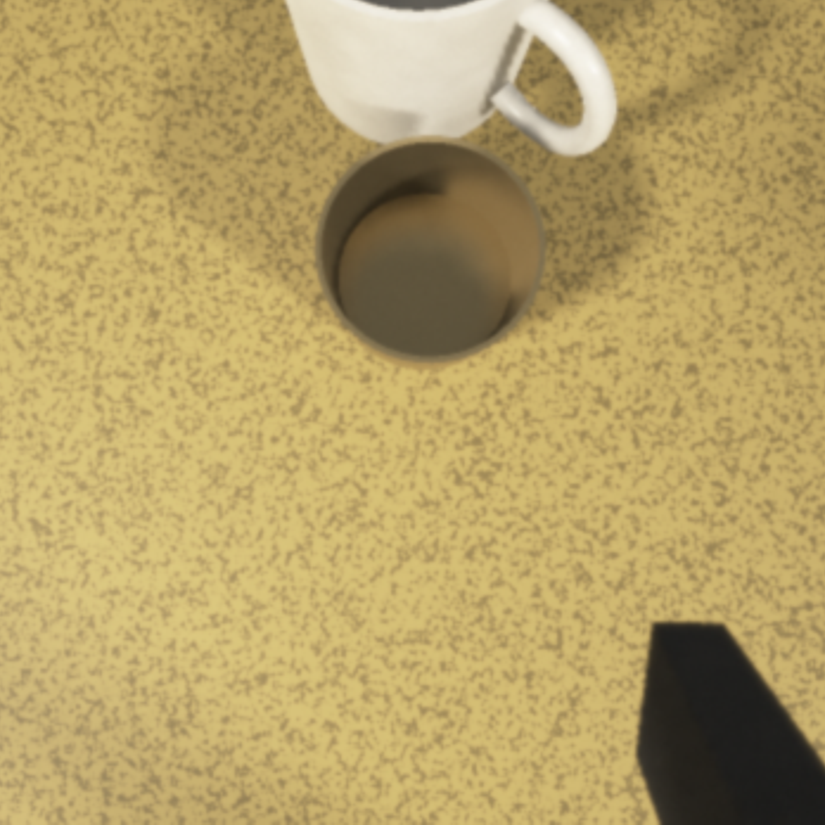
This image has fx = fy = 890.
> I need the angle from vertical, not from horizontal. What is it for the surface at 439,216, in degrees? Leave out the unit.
90
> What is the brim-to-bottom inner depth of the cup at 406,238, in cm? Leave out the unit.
5.8
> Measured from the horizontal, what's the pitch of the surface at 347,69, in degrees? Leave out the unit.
88
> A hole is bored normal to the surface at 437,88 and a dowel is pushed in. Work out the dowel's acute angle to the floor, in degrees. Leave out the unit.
2
